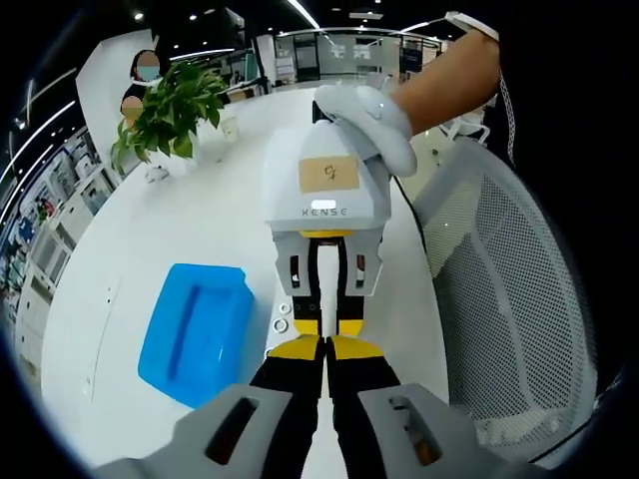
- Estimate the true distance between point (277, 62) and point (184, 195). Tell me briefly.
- The distance separating point (277, 62) and point (184, 195) is roughly 6164 millimeters.
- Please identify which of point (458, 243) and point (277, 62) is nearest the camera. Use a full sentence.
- Measured from the camera, the closer of point (458, 243) and point (277, 62) is point (458, 243).
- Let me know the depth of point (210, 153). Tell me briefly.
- The z-distance from the camera to point (210, 153) is 609 millimeters.
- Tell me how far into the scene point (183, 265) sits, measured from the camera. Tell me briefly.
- The depth at point (183, 265) is 236 millimeters.
